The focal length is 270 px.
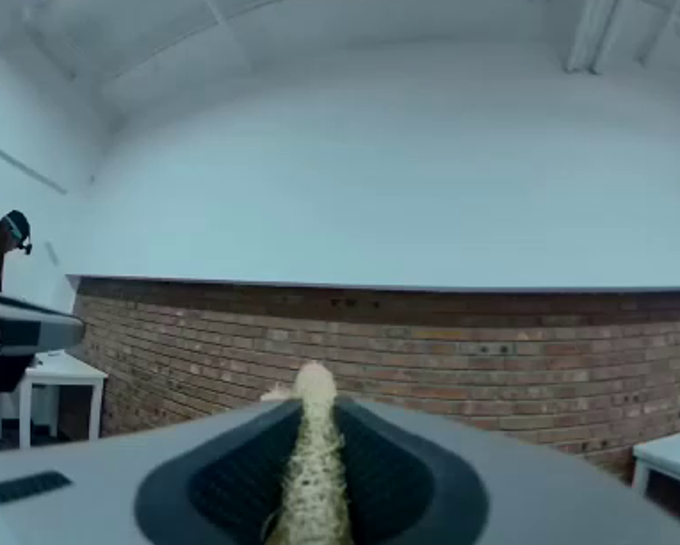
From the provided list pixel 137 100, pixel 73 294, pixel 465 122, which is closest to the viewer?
pixel 465 122

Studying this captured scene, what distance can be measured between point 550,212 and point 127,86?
319.7cm

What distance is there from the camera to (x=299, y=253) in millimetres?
1150

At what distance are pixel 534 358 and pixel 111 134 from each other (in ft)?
12.105

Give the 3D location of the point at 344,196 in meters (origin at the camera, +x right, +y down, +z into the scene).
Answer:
(0.022, -0.341, 1.183)

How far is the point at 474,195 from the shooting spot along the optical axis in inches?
41.58

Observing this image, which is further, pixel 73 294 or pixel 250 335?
pixel 73 294

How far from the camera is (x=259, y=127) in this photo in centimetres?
145.3

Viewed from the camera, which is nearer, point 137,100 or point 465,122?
point 465,122

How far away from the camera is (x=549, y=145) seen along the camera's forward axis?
1.037m

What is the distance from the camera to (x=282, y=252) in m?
1.173

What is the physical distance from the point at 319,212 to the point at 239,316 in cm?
64.7

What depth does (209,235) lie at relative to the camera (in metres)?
1.298

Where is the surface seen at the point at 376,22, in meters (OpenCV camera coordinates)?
(0.260, -1.596, 1.339)

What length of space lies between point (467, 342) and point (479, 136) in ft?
3.093

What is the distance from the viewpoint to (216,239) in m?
1.279

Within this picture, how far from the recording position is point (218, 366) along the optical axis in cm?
122.8

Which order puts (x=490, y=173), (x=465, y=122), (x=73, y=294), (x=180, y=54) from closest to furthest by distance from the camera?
(x=490, y=173), (x=465, y=122), (x=180, y=54), (x=73, y=294)

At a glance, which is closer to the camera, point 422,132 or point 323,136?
point 422,132

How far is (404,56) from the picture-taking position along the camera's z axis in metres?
1.379

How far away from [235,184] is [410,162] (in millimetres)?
911

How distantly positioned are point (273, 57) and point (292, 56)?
147mm

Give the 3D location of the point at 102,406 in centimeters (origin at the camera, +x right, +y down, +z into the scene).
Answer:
(-155.9, 91.4, 130.3)
